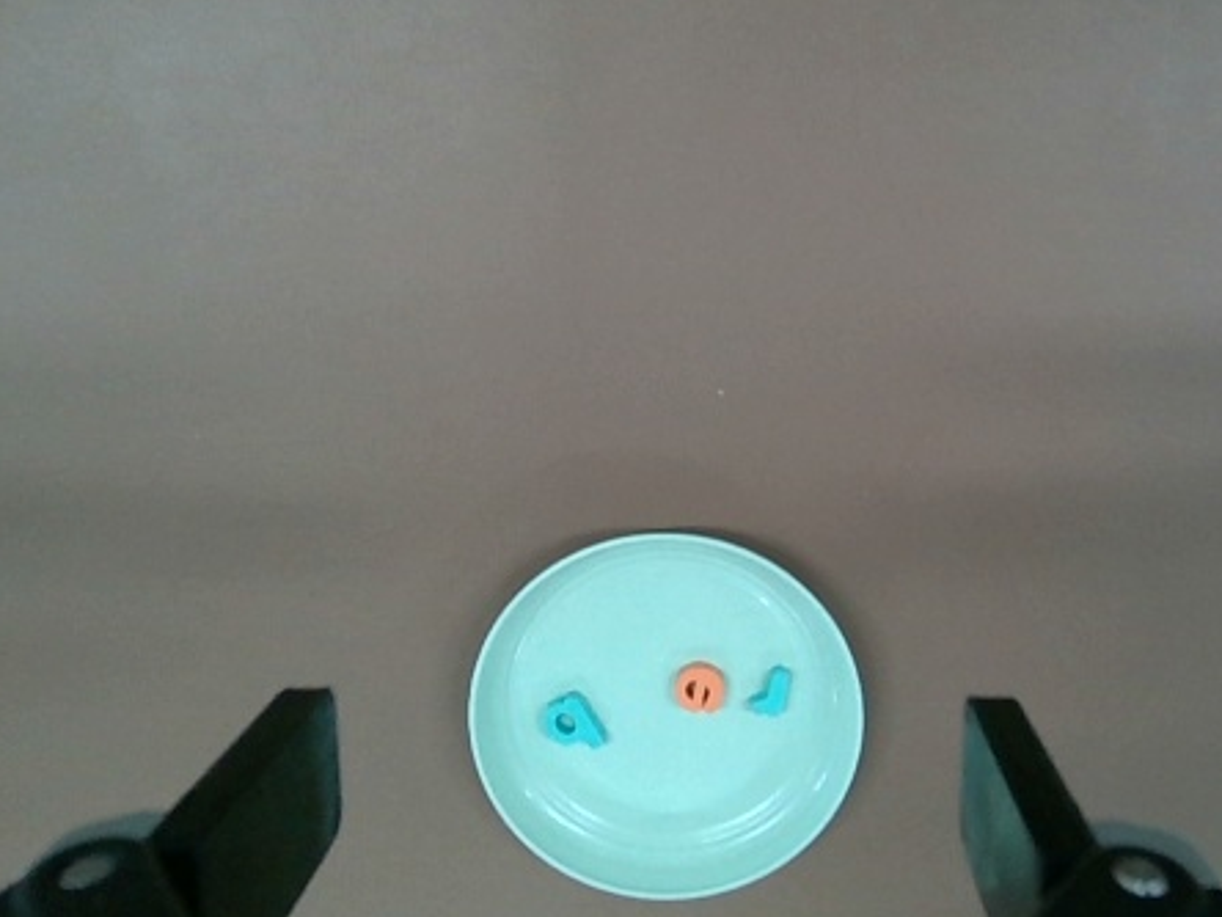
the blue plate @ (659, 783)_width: 8 in
